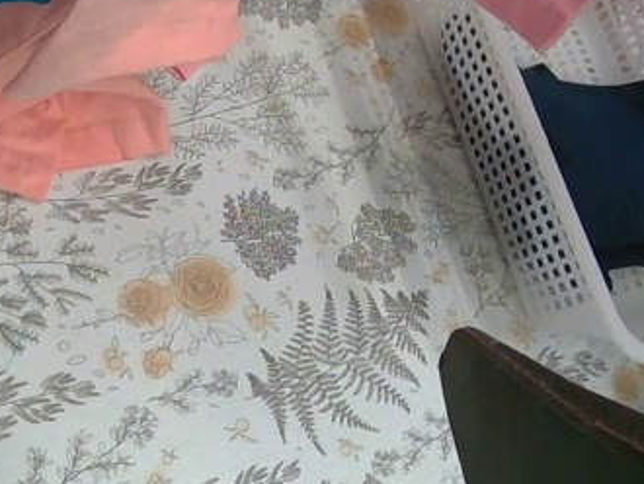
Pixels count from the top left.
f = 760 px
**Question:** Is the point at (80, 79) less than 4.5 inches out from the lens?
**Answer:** No

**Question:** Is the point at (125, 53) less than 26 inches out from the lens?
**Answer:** Yes

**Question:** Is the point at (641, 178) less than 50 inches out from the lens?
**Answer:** Yes

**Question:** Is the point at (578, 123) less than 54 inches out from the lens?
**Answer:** Yes

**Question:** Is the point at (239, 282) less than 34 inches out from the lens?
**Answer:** Yes

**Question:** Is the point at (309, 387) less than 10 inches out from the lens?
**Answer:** No

